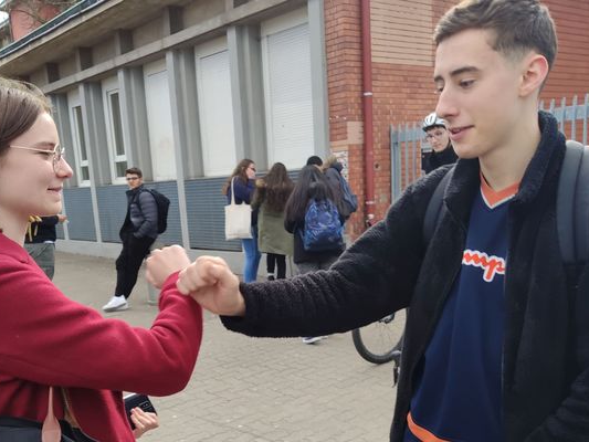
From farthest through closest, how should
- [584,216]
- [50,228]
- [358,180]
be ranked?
1. [358,180]
2. [50,228]
3. [584,216]

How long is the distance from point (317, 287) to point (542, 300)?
26.2 inches

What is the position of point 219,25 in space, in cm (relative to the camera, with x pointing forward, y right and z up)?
(821, -116, 300)

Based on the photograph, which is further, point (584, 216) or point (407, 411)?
point (407, 411)

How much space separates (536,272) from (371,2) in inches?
251

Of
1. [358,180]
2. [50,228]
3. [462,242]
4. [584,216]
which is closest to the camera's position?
[584,216]

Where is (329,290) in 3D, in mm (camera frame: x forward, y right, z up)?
(1693, 111, -218)

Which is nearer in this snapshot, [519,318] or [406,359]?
[519,318]

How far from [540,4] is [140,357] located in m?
1.35

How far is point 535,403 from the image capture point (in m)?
1.27

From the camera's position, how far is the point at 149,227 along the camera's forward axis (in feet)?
21.8

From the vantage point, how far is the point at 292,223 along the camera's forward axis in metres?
5.36

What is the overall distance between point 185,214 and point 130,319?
3.49 meters

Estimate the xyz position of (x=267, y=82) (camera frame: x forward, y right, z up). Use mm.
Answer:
(8320, -413, 2153)

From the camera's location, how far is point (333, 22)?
684 cm

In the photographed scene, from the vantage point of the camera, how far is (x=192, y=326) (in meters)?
1.42

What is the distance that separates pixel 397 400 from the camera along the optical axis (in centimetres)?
163

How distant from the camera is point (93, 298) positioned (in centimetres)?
815

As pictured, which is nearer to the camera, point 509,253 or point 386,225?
point 509,253

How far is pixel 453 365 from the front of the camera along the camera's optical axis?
1443 millimetres

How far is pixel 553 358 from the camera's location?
1.24 m

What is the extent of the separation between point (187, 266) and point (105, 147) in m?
11.7

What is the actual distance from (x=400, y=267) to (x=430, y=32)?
21.7ft
